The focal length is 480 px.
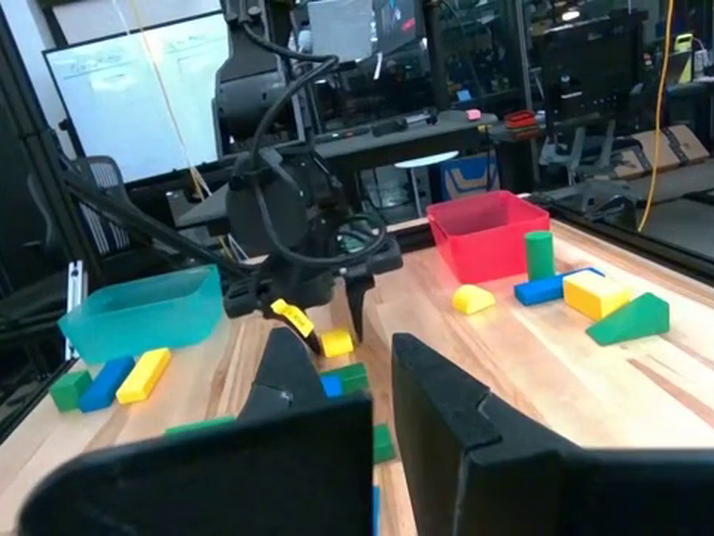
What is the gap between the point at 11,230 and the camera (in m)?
2.396

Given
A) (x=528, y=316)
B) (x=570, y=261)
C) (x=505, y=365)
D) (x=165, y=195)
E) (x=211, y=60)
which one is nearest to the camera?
(x=505, y=365)

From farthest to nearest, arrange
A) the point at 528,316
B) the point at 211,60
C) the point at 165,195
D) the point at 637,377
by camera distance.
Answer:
the point at 165,195 > the point at 211,60 > the point at 528,316 > the point at 637,377

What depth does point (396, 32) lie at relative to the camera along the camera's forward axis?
1206 mm

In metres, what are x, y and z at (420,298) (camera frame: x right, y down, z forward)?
(0.078, 0.038, 0.599)

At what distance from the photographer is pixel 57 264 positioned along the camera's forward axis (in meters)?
2.496

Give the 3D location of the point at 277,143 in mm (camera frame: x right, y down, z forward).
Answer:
(-67, -105, 409)

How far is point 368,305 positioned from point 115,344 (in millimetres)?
326

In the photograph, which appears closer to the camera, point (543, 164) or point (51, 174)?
point (51, 174)

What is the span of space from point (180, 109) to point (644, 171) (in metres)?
3.322

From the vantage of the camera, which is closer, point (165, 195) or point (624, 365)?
point (624, 365)

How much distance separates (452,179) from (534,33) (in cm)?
134.0

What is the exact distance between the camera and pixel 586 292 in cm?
46.7

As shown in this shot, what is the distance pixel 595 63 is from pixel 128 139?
273.8 cm

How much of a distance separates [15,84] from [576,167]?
3.240 meters

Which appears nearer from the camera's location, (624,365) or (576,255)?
(624,365)

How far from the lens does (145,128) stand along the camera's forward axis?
10.244 feet

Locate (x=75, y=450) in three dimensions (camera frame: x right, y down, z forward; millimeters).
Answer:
(-260, 168, 440)

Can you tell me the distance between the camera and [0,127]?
8.728 feet

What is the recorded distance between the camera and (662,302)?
16.53 inches

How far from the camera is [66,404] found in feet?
1.697

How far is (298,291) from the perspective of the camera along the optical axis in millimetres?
410

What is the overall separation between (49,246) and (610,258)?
2.610m
